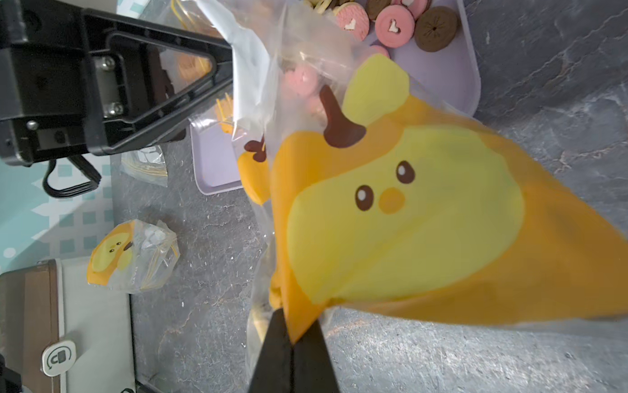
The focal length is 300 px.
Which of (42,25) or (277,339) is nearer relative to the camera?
(277,339)

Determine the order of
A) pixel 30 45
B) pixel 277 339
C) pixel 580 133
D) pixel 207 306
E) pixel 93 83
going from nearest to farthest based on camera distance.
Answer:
pixel 277 339, pixel 30 45, pixel 93 83, pixel 580 133, pixel 207 306

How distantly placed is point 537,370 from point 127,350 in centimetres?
72.8

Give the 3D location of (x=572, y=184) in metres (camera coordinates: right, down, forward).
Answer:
(0.155, -0.009, 0.197)

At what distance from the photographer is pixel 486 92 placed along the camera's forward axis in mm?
218

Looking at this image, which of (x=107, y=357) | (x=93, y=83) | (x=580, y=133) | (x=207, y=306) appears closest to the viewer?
(x=93, y=83)

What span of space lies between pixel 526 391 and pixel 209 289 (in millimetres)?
382

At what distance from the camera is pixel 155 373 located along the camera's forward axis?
0.609m

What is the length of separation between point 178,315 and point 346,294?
20.62 inches

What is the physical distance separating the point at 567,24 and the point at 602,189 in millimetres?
94

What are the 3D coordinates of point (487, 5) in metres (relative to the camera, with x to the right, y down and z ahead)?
(0.122, -0.126, 0.211)

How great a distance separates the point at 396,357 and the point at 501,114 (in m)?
0.199

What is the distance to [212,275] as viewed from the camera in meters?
0.458

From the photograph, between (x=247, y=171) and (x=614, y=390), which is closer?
(x=247, y=171)

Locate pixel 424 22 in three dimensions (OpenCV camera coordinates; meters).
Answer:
(0.084, -0.124, 0.226)

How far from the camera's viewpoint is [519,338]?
0.734 ft

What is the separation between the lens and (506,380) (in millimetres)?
231

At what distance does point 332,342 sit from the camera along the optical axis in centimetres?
32.4

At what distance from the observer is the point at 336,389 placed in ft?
0.229

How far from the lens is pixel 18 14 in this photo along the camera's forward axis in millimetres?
114

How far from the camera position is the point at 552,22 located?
19.2 centimetres

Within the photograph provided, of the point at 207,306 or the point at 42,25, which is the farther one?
the point at 207,306

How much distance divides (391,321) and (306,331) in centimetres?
21.7
